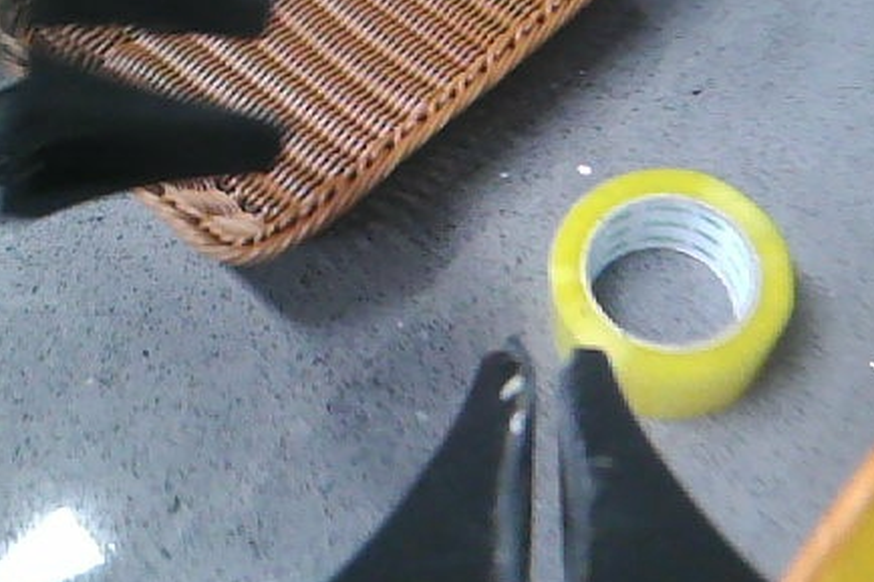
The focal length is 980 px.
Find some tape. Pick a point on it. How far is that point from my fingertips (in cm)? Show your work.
Where the fingertips would meet: at (545, 419), depth ≈ 11.7 cm
Tape: at (685, 212), depth ≈ 47.9 cm
Ahead = object depth - fingertip depth = 47.9 - 11.7 = 36.2 cm
Right of the fingertips ≈ 7.0 cm
Down from the fingertips ≈ -0.2 cm
Distance = sqrt(ahead^2 + right^2 + down^2) = sqrt(36.2^2 + 7.0^2 + (-0.2)^2) = 36.9 cm
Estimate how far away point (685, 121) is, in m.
0.553
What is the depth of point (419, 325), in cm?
48.4
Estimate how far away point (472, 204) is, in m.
0.523
